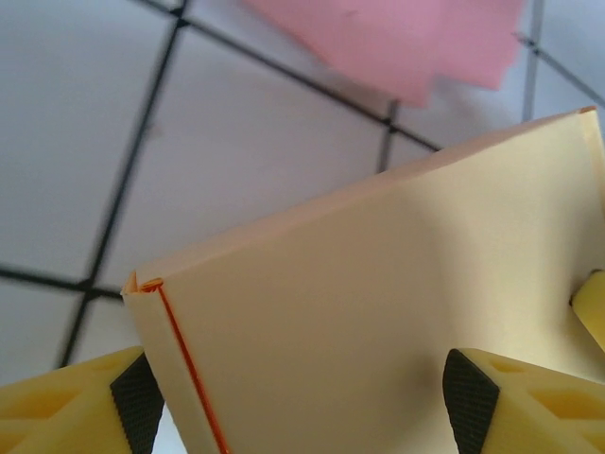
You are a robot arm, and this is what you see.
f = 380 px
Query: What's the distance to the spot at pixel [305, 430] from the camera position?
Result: roughly 0.083 m
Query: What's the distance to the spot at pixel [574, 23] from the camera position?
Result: roughly 0.262 m
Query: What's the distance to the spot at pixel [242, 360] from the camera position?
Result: roughly 0.077 m
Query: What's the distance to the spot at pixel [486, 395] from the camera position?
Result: roughly 0.074 m
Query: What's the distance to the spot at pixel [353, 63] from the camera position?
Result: roughly 0.169 m
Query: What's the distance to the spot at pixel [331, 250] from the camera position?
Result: roughly 0.084 m
